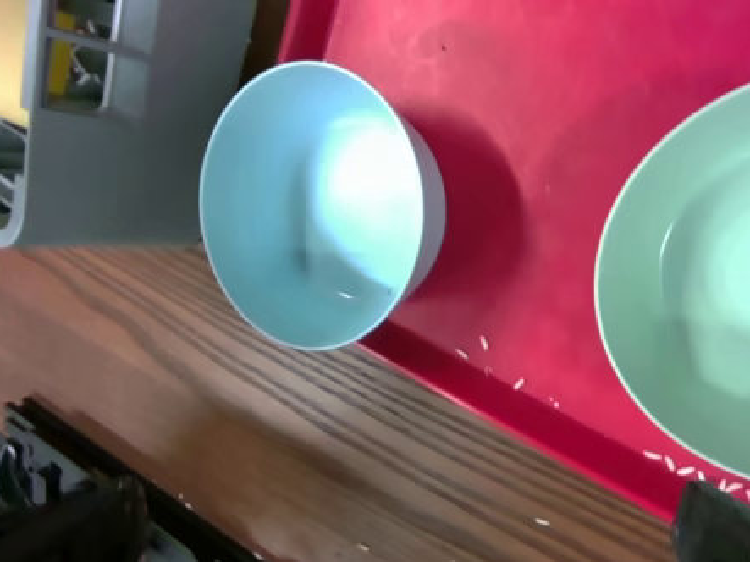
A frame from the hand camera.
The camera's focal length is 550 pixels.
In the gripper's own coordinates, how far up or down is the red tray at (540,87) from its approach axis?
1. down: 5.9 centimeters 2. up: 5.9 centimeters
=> 2
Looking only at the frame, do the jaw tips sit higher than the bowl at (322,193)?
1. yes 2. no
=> 2
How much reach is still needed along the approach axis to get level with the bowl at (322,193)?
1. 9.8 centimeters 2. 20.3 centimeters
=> 2
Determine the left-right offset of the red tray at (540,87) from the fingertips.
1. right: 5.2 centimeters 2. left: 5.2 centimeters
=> 1
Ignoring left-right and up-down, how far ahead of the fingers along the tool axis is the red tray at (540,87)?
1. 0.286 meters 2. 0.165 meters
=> 2
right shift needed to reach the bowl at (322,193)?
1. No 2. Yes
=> 1
